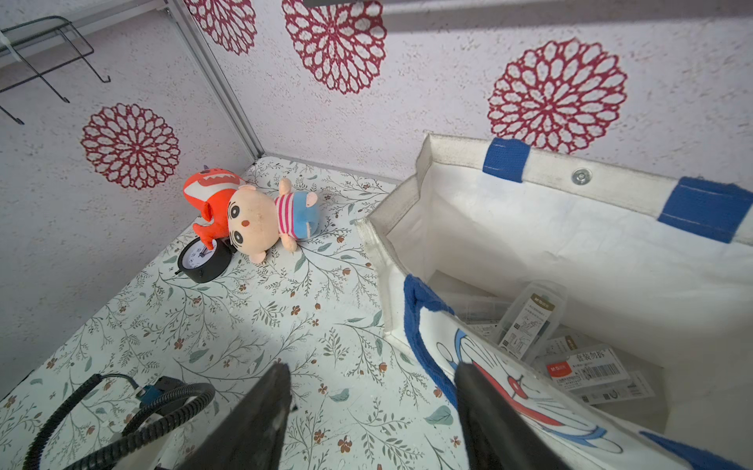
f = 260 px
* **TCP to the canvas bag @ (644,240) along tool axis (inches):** 5.2
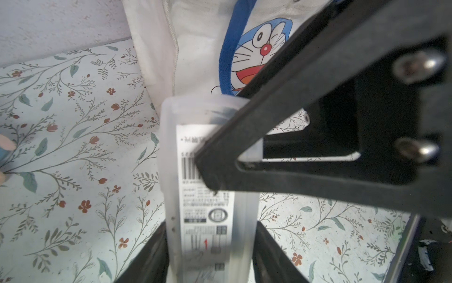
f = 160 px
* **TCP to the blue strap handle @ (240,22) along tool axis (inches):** 4.5
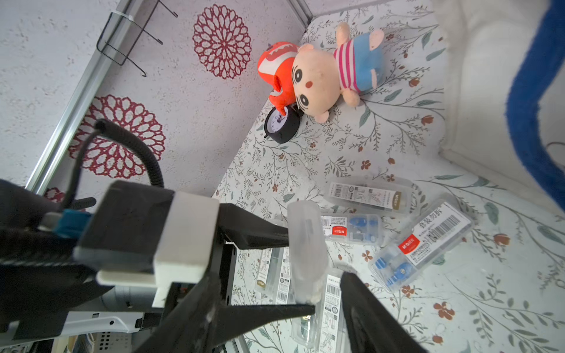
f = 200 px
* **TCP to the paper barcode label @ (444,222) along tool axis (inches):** 4.9
